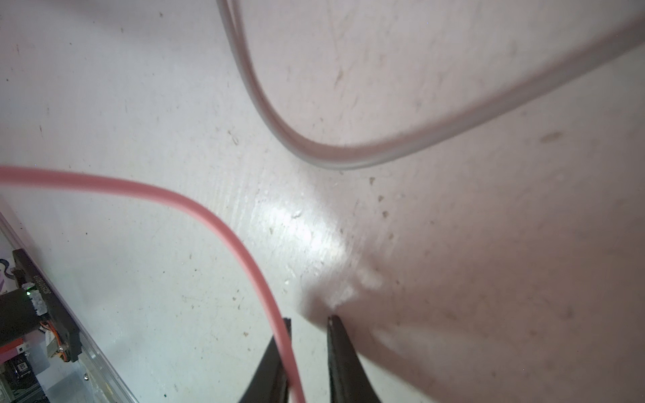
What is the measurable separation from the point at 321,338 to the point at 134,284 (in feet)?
0.57

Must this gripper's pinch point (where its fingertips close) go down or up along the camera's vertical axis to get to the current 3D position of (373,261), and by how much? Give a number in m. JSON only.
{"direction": "up", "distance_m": 0.030}

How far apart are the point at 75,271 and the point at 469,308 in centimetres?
37.5

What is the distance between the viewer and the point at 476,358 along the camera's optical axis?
0.236ft

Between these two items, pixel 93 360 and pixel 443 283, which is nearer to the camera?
pixel 443 283

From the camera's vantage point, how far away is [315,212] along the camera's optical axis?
0.09 metres

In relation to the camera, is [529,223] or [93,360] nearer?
[529,223]

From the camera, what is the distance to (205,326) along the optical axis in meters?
0.15

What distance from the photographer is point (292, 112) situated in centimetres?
8.3

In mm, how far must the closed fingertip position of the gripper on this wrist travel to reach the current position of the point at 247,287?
40

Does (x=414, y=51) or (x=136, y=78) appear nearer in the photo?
(x=414, y=51)

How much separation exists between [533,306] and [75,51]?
26.2cm

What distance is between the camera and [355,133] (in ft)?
0.24

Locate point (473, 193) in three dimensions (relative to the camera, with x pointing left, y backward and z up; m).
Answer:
(-0.046, -0.063, 0.002)

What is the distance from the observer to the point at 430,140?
0.06 m

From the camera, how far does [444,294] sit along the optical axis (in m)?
0.07

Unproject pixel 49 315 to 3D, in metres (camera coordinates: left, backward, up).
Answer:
(0.382, -0.331, -0.159)

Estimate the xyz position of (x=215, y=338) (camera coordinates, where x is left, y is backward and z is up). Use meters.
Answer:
(0.060, -0.144, -0.082)

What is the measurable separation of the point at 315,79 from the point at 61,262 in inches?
15.16

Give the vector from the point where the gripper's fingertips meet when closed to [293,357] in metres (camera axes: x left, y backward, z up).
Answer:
(0.005, 0.017, 0.000)

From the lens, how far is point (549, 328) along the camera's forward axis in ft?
0.20

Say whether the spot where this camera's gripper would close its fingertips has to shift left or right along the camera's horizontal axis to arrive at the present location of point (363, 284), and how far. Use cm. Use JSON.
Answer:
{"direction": "right", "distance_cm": 2.2}

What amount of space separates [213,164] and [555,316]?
0.431ft

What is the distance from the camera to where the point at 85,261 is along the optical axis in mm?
234

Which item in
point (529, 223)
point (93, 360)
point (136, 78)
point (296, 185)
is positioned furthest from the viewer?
point (93, 360)

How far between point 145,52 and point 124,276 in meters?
0.17

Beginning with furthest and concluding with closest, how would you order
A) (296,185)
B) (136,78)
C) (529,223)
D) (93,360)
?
(93,360)
(136,78)
(296,185)
(529,223)
